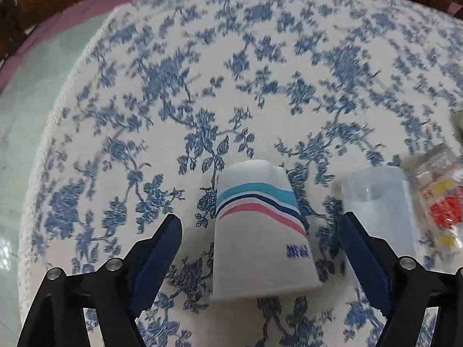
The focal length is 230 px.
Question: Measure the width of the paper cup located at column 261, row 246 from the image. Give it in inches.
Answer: 2.1 in

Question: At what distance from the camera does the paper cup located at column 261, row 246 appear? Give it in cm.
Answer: 11.9 cm

